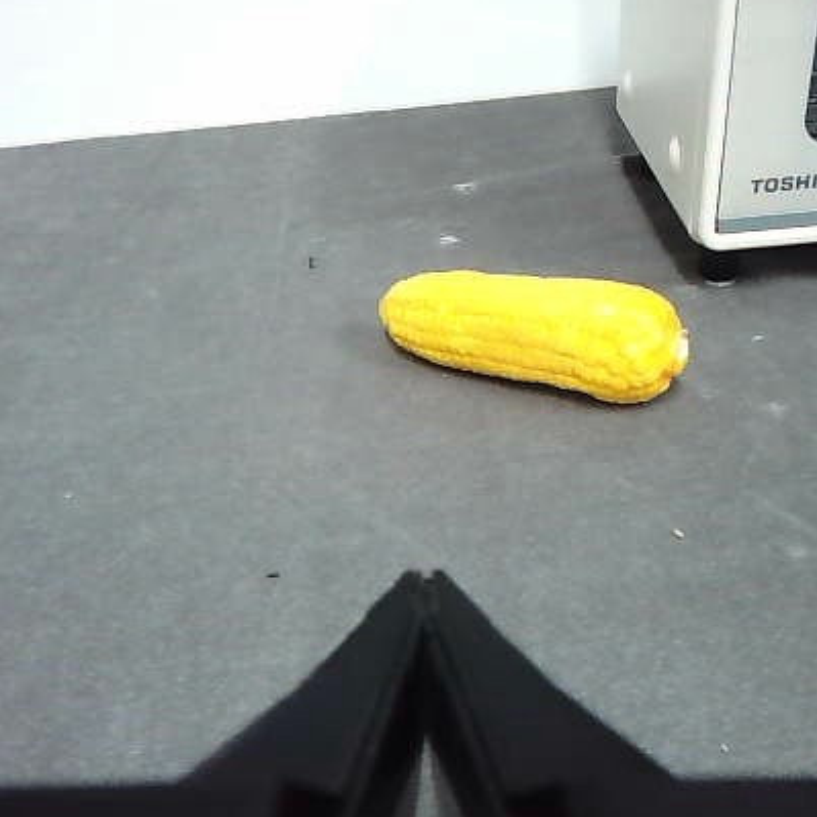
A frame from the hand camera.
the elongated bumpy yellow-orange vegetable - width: 4.1 centimetres
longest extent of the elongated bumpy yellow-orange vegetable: 13.0 centimetres
